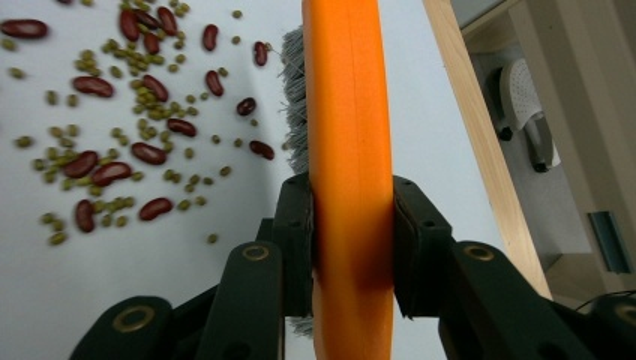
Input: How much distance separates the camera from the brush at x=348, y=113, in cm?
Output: 8.3cm or so.
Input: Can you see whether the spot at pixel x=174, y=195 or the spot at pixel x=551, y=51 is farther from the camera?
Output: The spot at pixel x=551, y=51 is further.
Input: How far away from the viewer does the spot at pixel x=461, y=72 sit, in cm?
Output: The depth is 36.6cm.
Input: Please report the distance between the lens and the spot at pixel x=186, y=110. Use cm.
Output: I'd estimate 17.1cm.
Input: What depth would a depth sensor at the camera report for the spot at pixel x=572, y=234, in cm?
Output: It's about 176.9cm away.
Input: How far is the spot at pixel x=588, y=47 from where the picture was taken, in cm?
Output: That's 101.4cm.
